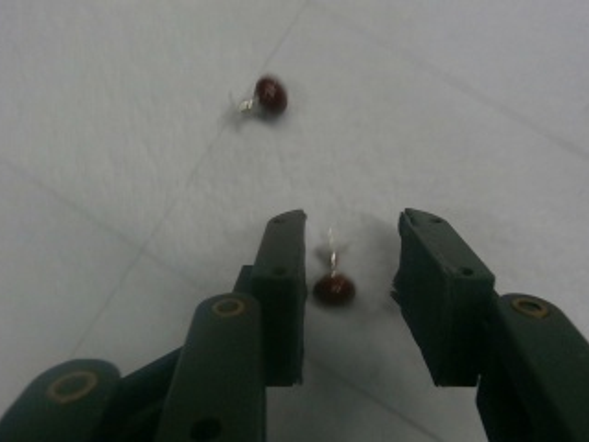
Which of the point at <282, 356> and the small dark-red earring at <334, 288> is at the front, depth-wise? Going with the point at <282, 356>.
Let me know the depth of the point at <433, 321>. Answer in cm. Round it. The camera is 8 cm from the point at <433, 321>.
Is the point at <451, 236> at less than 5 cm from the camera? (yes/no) no
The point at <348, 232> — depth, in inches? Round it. Close to 5 in.
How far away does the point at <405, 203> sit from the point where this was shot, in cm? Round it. Maybe 12 cm.
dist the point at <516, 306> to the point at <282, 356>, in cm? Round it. Just about 4 cm.
